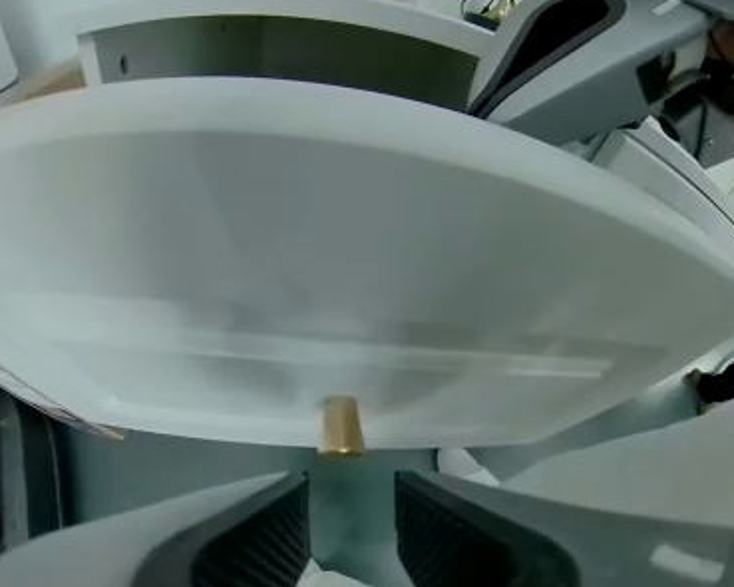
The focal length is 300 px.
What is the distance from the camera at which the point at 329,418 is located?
0.368 feet

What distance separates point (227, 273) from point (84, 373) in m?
0.107

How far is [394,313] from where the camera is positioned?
8.1 cm

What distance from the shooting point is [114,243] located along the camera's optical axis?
55mm

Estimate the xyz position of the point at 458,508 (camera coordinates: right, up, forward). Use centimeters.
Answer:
(2.3, -5.3, 6.2)

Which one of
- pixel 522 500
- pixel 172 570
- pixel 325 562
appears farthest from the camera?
pixel 325 562

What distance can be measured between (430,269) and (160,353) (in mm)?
94

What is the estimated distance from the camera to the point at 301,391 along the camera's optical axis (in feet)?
0.368

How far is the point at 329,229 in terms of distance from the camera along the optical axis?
0.193 feet

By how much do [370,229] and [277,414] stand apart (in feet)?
0.341

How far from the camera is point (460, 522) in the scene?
0.058 m

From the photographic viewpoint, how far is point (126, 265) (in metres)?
0.061

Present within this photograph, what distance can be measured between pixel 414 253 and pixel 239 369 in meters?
0.074

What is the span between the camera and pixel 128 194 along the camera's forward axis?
1.84 inches

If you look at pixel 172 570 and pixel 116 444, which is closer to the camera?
pixel 172 570

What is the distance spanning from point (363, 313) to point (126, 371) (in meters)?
0.101

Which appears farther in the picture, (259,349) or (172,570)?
(259,349)

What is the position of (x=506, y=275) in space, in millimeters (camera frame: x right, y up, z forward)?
(38, 5, 80)

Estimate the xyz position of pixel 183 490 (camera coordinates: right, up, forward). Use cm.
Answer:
(-41.4, -44.1, 52.5)

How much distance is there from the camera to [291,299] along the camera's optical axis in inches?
2.92

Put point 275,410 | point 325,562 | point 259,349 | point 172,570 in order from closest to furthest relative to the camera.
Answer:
point 172,570 → point 259,349 → point 275,410 → point 325,562

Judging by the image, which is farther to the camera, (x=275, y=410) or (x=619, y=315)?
(x=275, y=410)

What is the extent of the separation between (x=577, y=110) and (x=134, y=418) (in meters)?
0.259
